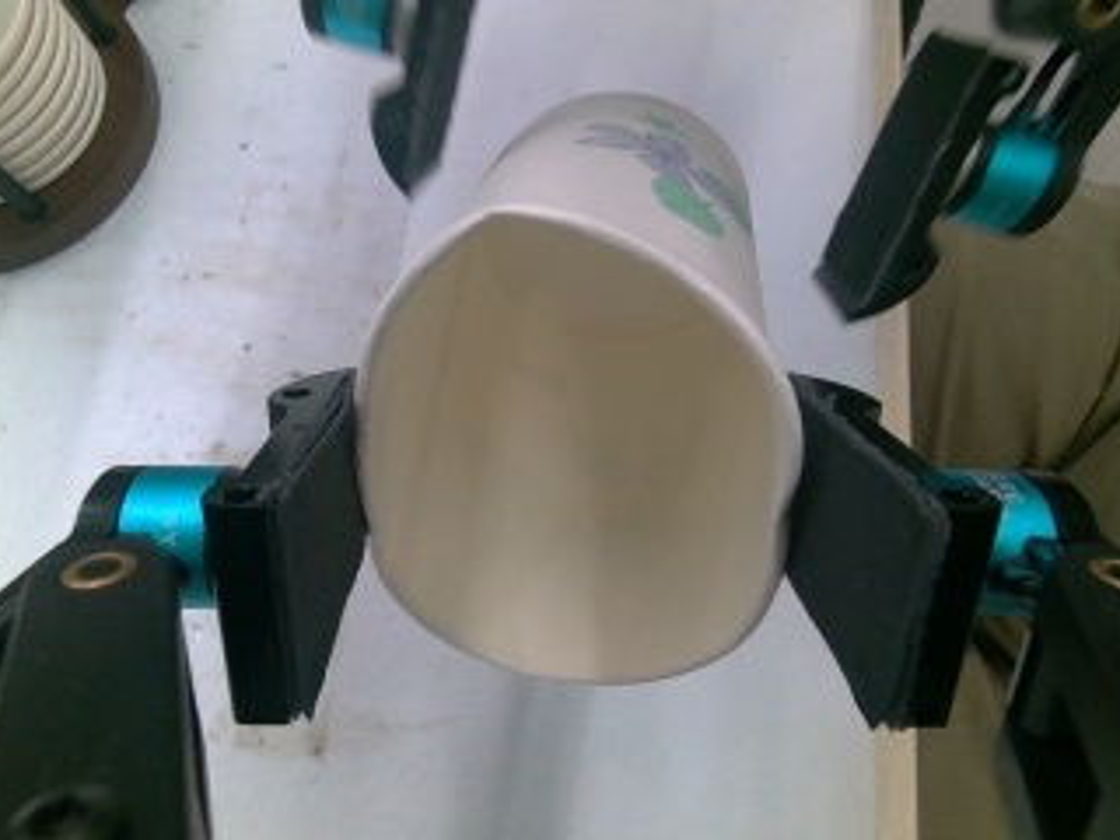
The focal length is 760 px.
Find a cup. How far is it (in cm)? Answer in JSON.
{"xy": [638, 551], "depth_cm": 10.2}
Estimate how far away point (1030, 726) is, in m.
0.071
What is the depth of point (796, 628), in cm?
19.8
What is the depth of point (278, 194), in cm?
23.7
